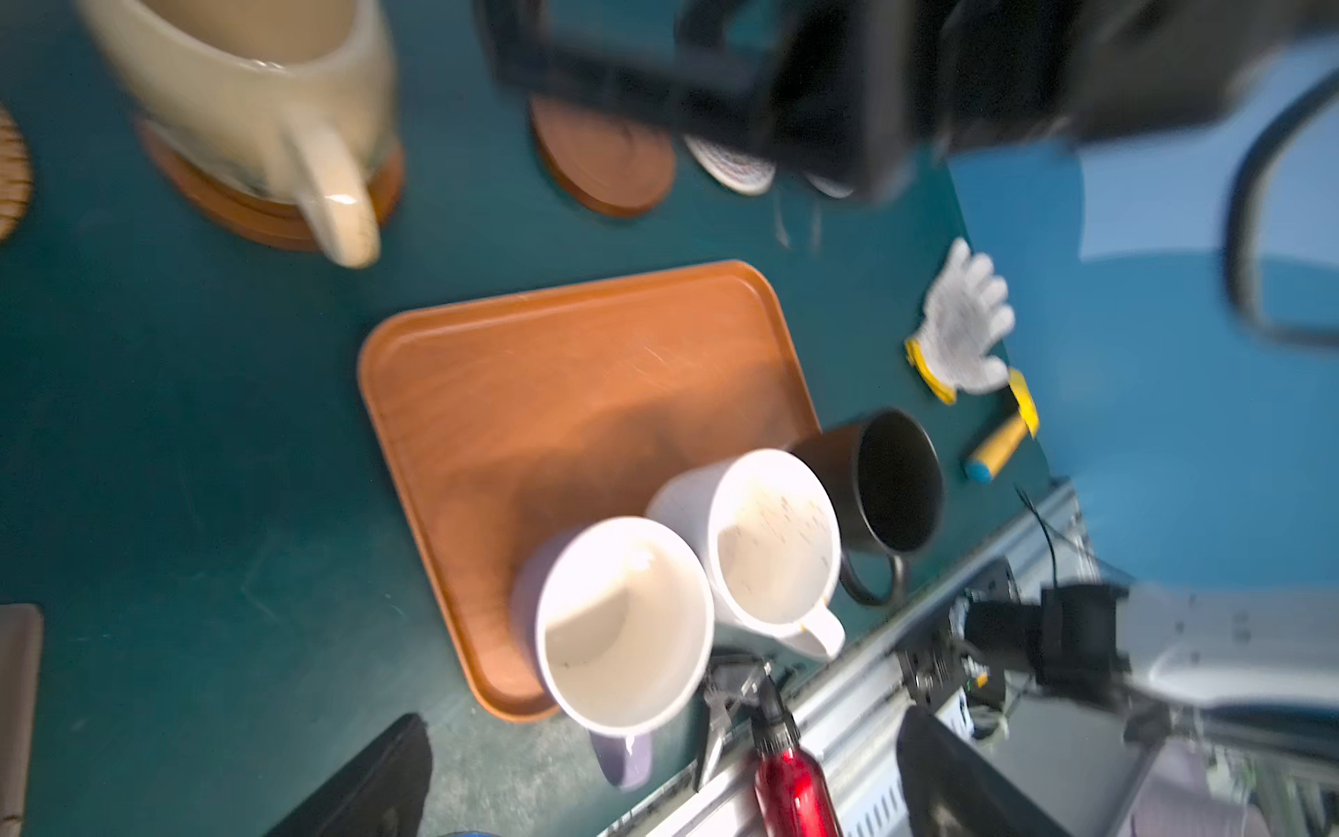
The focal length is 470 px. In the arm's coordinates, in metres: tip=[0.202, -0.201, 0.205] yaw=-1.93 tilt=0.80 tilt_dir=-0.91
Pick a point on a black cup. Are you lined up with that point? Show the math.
Black cup: at (872, 460)
Where the gripper would land, going straight down: (491, 621)
Gap right in the picture ≈ 0.246 m
Gap up in the picture ≈ 0.094 m
Picture right, in the arm's axes = (cos(yaw), sin(yaw)) = (cos(-1.93), sin(-1.93)) = (-0.352, -0.936)
Picture up, in the arm's axes = (-sin(yaw), cos(yaw)) = (0.936, -0.352)
Move = gap right · picture right + gap up · picture up = 0.246 · (-0.352, -0.936) + 0.094 · (0.936, -0.352) = (0.001, -0.263) m
Target = tip + move = (0.202, -0.201) + (0.001, -0.263) = (0.203, -0.464) m
Length of the move = √(0.001² + (-0.263)²) = 0.263 m
Lined up (within 0.02 m)? 0.263 ≥ 0.02, so no
